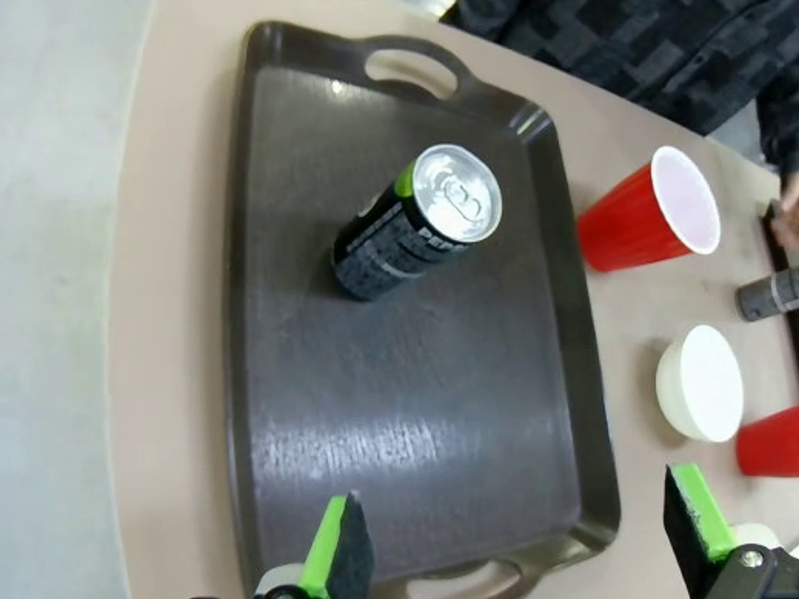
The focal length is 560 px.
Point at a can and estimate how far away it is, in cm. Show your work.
Location: (416, 222)
Endpoints: (382, 193), (447, 259)
Size in the image = sqrt((447 - 382)^2 + (259 - 193)^2) = 93 px
Real size ≈ 4.7 cm
Distance from the camera = focal length * real size / size in the image = 560 * 4.7 / 93 = 28.3 cm
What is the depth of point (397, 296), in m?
0.38
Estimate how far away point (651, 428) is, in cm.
50.6
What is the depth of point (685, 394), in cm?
48.2
